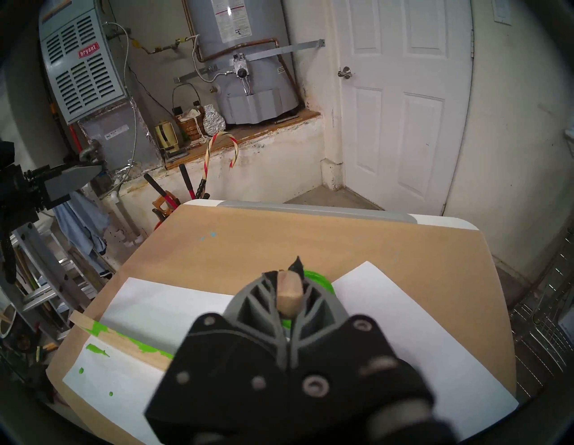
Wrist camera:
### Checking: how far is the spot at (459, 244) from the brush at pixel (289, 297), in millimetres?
352 millimetres

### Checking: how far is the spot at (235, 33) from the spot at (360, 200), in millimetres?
1417 millimetres

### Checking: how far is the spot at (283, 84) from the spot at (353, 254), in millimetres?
1477 millimetres

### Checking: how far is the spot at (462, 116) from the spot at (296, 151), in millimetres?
1081 millimetres

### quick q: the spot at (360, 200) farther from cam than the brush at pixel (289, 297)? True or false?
True

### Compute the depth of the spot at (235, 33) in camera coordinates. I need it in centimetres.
116.7 centimetres

